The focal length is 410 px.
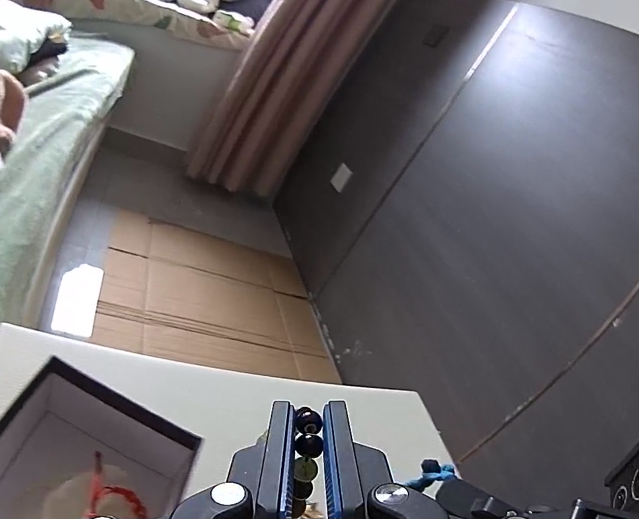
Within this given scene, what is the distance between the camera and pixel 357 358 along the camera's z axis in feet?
3.65

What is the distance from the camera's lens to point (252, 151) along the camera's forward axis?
158.6cm

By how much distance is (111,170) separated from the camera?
4.633 ft

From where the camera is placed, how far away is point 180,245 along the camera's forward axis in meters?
1.27

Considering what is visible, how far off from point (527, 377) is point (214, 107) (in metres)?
1.38

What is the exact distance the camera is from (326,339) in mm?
1261

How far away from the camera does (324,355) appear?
1198 millimetres

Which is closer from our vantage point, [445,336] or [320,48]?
[445,336]

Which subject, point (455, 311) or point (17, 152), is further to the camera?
point (455, 311)

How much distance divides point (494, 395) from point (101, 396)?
736mm

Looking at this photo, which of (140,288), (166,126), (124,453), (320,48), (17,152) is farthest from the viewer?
(166,126)

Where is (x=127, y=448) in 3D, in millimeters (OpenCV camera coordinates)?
(-122, 117, 222)

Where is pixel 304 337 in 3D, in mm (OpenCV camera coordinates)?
(-44, 232, 1220)

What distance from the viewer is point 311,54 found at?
4.691 ft

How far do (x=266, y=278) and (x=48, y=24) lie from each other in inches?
40.21

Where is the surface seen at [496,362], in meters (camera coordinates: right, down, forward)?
(0.358, 0.199, 0.757)

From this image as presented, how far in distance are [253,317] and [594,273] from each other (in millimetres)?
887

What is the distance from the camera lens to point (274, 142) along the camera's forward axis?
165.5 cm

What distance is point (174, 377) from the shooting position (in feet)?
1.02

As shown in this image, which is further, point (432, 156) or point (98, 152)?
point (98, 152)

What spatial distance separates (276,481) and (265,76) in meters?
1.55

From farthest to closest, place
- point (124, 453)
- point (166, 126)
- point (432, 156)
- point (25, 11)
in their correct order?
point (166, 126) → point (432, 156) → point (25, 11) → point (124, 453)

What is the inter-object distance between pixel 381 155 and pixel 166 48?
3.038 ft
